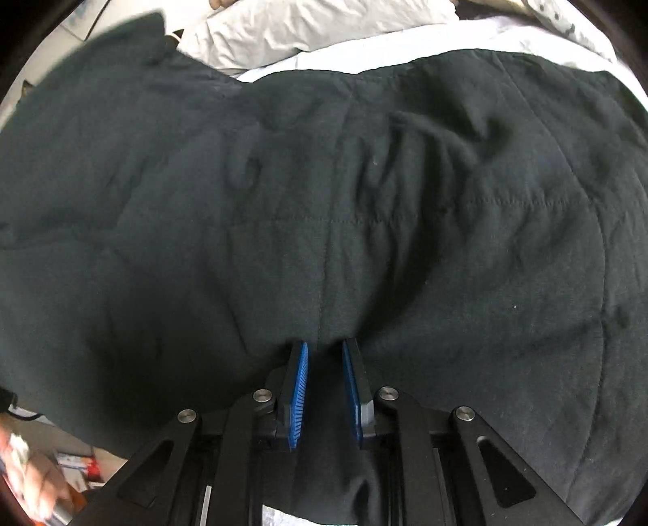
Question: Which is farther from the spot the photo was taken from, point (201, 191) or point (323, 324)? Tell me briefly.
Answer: Point (201, 191), it's more distant.

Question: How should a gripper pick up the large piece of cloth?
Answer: Pinch a fold or edge and lift slowly.

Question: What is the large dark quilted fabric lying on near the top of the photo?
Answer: It is lying over pale, white bedding-like fabric.

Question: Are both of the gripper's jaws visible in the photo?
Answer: Yes, both are visible.

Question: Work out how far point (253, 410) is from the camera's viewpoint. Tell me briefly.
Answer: Close to 7.1 centimeters.

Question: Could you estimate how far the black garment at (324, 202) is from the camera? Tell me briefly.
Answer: 13.4 centimeters or so.

